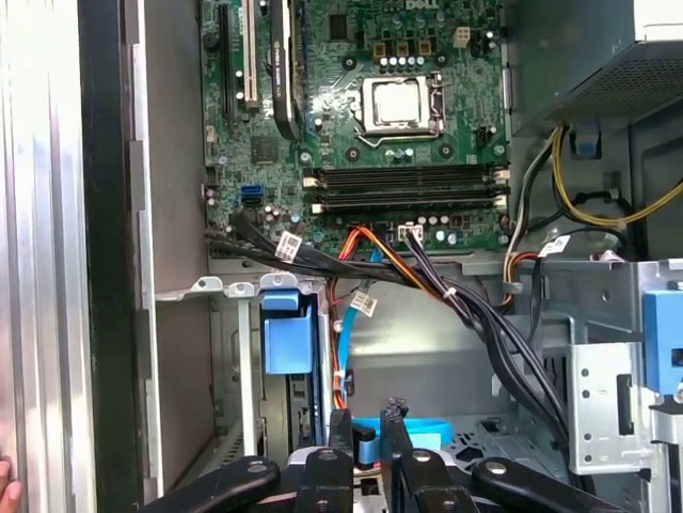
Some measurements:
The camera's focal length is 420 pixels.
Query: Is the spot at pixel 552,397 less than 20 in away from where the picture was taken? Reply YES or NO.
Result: YES
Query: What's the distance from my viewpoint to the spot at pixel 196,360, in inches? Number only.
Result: 12.4
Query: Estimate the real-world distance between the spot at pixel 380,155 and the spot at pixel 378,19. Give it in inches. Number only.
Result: 4.4
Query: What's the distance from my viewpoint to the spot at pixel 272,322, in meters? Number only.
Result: 0.202
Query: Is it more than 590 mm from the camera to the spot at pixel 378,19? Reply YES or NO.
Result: NO
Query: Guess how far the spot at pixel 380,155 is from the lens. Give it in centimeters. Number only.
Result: 34.3
